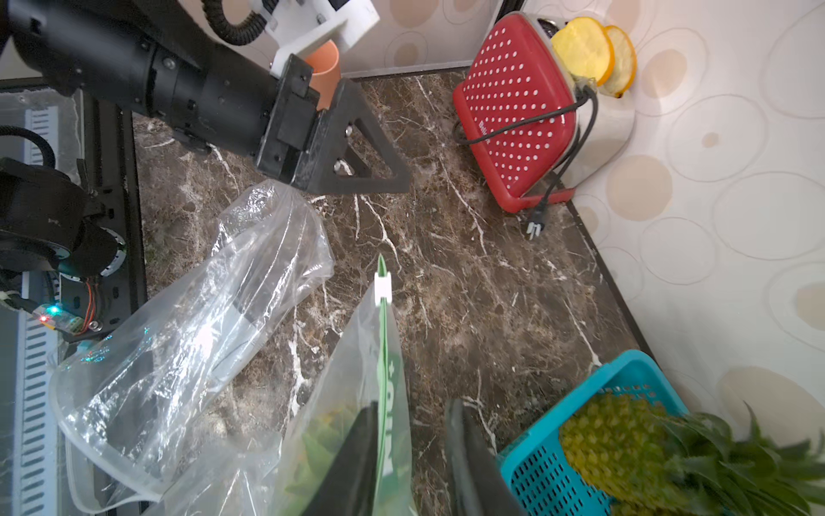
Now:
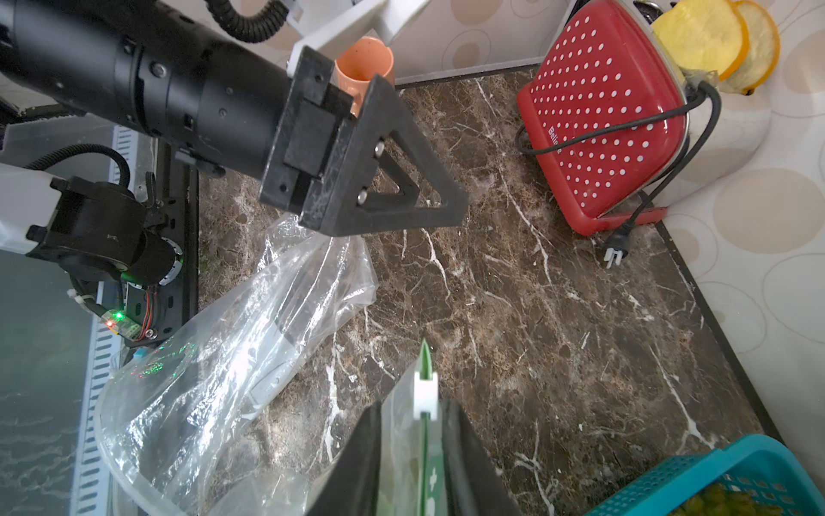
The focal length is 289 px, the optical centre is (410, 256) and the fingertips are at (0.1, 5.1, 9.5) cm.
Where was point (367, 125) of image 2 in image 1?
[340, 113]
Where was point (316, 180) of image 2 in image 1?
[304, 152]
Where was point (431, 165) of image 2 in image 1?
[385, 146]
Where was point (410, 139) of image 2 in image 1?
[370, 125]
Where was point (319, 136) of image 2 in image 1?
[303, 120]
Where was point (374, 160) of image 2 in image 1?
[345, 139]
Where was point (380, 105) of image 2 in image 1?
[349, 98]
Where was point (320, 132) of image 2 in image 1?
[303, 117]
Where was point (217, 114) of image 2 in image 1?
[216, 100]
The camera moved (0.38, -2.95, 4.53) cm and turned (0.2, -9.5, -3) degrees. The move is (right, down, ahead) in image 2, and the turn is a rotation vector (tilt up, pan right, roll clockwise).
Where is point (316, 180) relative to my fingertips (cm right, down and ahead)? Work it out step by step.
Match in image 1: (304, 152)
Lens distortion: small, but non-square pixels can throw off triangulation
Depth by eye ≈ 12.9 cm
Right of the camera ≈ -4.2 cm
Down from the camera ≈ -3.1 cm
Offset = (right, down, depth) - fingertips = (-4.2, -3.1, 12.9) - (0.1, 5.1, 9.5) = (-4.3, -8.2, 3.4) cm
Between the fingers? no
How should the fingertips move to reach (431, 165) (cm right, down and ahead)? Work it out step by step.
Match in image 1: (385, 146)
Lens distortion: small, but non-square pixels can throw off triangulation
Depth by eye ≈ 14.8 cm
Right of the camera ≈ 1.0 cm
Down from the camera ≈ -4.3 cm
Offset = (right, down, depth) - fingertips = (1.0, -4.3, 14.8) - (0.1, 5.1, 9.5) = (0.9, -9.4, 5.3) cm
Between the fingers? no
